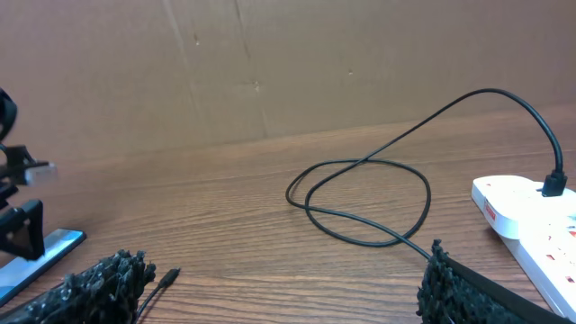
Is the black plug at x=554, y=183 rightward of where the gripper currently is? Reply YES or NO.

YES

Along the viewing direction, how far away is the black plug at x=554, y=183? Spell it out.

Twenty-seven centimetres

